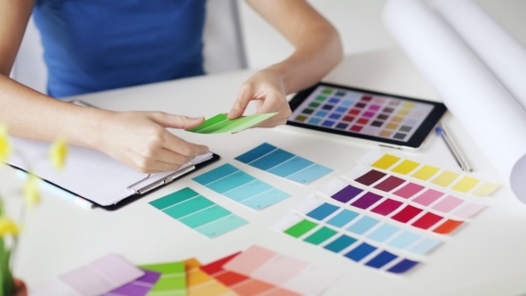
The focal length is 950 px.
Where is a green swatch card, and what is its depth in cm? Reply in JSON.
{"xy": [229, 125], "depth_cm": 127.6}
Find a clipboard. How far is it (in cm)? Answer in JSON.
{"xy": [96, 173], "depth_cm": 131.4}
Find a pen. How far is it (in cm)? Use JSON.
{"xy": [61, 193], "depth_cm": 126.9}
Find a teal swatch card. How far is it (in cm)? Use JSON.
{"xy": [198, 212], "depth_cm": 123.7}
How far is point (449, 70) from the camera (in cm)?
139.3
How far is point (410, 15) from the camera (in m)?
1.561
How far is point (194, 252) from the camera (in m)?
1.161
